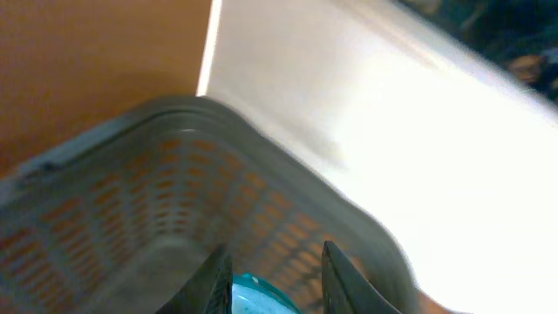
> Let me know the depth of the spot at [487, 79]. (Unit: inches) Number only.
15
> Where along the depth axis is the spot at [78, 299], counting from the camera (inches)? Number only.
13
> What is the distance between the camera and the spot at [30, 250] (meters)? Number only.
0.22
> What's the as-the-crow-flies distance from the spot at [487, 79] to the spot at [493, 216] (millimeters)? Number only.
213
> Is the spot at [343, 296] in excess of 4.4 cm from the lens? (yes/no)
yes
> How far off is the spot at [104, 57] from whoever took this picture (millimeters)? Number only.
391
